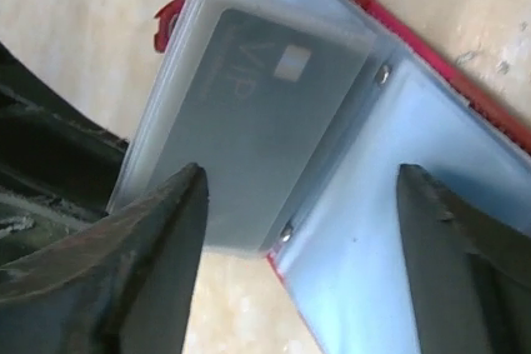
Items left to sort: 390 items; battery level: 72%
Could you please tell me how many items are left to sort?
There are 390 items left to sort.
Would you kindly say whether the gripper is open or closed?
It is open.
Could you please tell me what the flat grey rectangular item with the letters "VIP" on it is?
It is a grey card with "VIP" printed on it.
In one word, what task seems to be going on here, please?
Inserting
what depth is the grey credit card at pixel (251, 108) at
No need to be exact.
160mm
